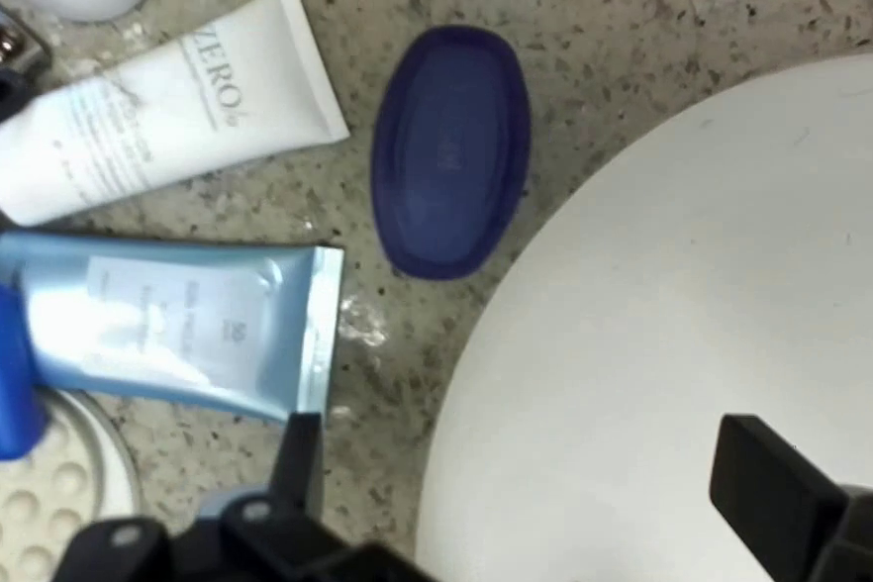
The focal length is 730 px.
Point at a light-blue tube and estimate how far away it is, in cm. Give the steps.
Position in the image: (167, 321)
Endpoints: (118, 395), (126, 239)
Size in pixels = √((126 - 118)² + (395 - 239)²) = 156 px
Real size ≈ 4.5 cm
Depth = focal length × real size / size in pixels = 730 × 4.5 / 156 = 21.1 cm
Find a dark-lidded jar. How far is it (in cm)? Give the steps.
Position in the image: (449, 154)
Endpoints: (371, 150), (530, 156)
Size in pixels = √((530 - 371)² + (156 - 150)²) = 159 px
Real size ≈ 3.5 cm
Depth = focal length × real size / size in pixels = 730 × 3.5 / 159 = 16.1 cm
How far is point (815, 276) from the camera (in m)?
0.22
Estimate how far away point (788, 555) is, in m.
0.13
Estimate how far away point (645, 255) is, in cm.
22.1
